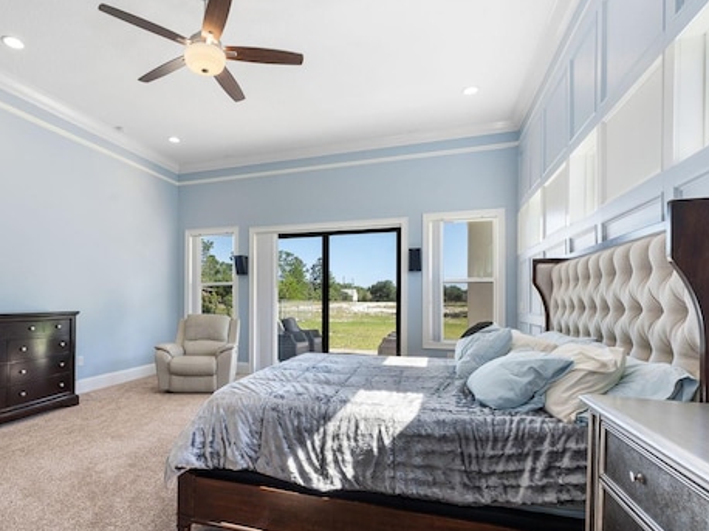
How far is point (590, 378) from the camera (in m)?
1.56
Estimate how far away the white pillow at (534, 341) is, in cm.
247.7
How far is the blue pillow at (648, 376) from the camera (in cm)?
142.2
